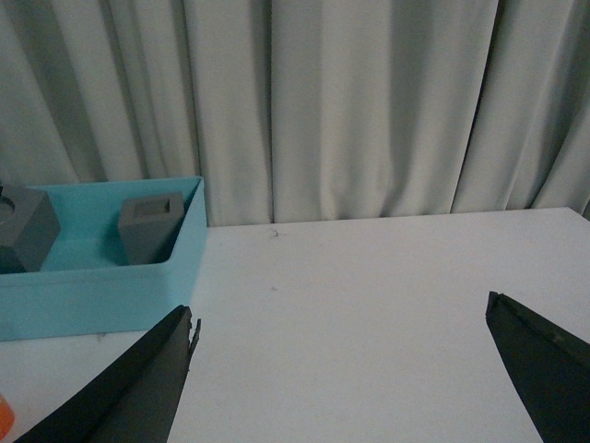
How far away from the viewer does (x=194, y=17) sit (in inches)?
17.98

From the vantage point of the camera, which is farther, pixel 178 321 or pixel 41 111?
pixel 41 111

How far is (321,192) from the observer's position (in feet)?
2.06

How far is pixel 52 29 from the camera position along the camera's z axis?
1.591 feet

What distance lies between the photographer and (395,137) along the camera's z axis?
605 mm

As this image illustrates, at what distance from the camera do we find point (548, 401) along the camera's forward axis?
8.0cm

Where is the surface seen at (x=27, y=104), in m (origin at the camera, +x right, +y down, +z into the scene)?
(-0.385, -0.174, 0.521)

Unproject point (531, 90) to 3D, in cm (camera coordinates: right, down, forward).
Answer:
(35.8, -20.5, 55.1)

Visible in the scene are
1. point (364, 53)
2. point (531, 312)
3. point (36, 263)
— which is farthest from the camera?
point (364, 53)

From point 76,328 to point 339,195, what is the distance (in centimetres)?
44.2

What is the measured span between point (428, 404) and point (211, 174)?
17.07 inches

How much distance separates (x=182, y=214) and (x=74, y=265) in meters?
0.20

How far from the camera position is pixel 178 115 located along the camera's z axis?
0.53 metres

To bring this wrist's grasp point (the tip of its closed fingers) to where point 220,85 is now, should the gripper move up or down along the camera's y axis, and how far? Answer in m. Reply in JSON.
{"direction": "up", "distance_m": 0.219}

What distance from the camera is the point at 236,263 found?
1.850ft

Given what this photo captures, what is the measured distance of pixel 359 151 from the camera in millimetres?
605

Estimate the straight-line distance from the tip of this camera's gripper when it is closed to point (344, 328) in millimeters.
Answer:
368

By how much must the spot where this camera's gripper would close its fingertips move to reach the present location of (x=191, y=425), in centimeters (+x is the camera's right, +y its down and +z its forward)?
(-10.7, 16.8, 24.7)

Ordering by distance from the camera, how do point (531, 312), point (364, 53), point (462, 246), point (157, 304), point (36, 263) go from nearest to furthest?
point (531, 312), point (157, 304), point (36, 263), point (364, 53), point (462, 246)

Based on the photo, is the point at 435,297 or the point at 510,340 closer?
the point at 510,340

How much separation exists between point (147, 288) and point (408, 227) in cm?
43.8

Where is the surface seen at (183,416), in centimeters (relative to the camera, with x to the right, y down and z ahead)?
(-10.9, 18.6, 35.6)

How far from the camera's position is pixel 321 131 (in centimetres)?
55.9

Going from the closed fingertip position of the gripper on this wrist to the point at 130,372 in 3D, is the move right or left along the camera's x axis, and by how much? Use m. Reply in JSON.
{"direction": "left", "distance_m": 0.041}

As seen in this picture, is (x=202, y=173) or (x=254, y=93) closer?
(x=254, y=93)

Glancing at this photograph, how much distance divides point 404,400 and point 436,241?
307 mm

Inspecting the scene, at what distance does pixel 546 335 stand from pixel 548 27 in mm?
594
